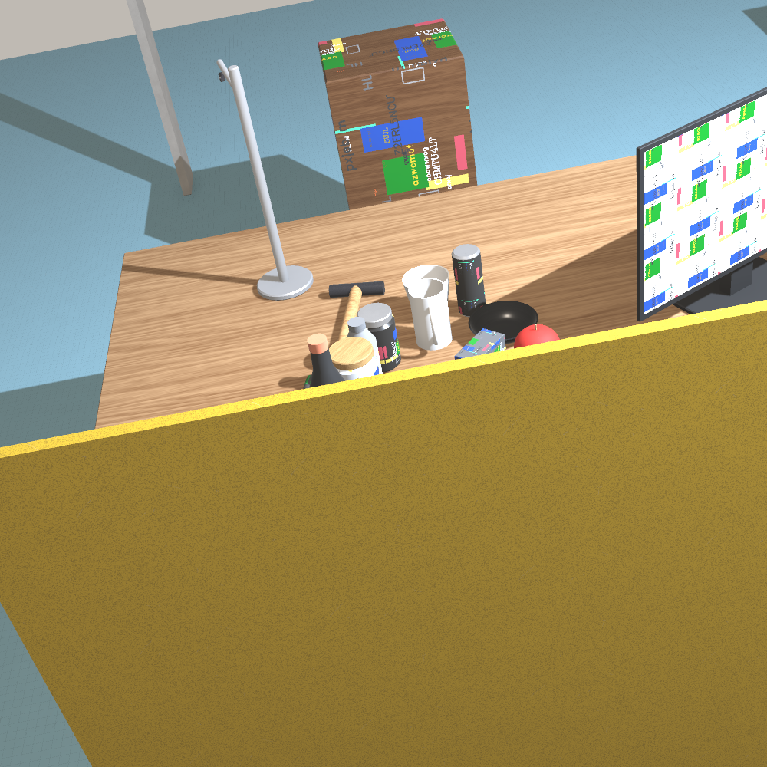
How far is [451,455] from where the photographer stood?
4.181ft

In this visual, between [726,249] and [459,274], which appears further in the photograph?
[459,274]

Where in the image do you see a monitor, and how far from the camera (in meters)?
(704,212), 1.725 meters

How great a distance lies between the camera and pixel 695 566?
1448mm

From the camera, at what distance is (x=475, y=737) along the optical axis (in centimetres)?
162.5

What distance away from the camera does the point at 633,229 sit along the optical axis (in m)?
2.14

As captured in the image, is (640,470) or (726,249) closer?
(640,470)

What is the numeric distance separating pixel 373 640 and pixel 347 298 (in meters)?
0.83

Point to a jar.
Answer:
(383, 333)

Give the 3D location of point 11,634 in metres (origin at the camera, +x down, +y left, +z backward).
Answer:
(0.573, 0.850, -2.369)

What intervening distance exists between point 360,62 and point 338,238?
74.8 cm

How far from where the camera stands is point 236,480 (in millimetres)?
1257

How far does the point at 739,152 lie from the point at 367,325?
26.84 inches

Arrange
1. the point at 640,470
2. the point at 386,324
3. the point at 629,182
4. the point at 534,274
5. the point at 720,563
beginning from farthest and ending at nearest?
the point at 629,182 → the point at 534,274 → the point at 386,324 → the point at 720,563 → the point at 640,470

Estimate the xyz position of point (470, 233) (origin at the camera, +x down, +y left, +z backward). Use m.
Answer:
(-0.322, -0.187, -2.230)

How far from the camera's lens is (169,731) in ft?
5.00

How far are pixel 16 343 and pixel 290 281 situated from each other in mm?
1579

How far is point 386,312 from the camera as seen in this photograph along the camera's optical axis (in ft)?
5.99

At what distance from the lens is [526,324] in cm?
191.6
